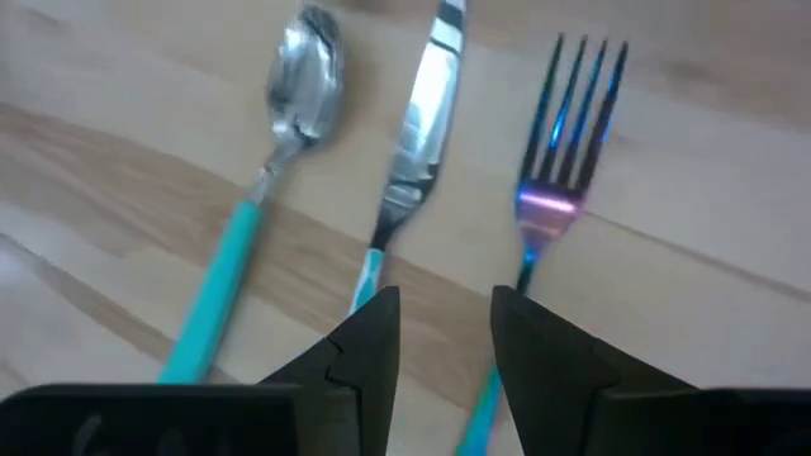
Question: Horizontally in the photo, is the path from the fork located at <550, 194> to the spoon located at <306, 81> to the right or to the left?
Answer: left

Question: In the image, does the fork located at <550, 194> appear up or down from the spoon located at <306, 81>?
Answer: down

